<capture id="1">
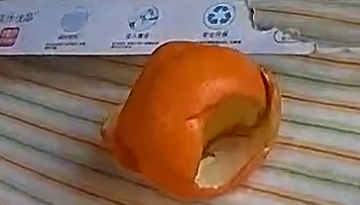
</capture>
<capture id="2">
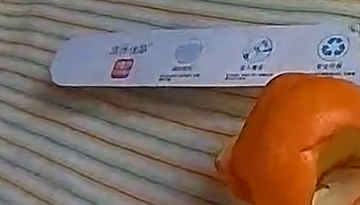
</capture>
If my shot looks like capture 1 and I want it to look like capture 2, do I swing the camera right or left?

left

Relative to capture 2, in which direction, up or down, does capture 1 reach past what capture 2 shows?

down

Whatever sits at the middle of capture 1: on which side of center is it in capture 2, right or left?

right

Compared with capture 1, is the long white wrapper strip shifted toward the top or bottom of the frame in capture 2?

bottom

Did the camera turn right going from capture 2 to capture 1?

yes

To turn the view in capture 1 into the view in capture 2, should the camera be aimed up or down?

up

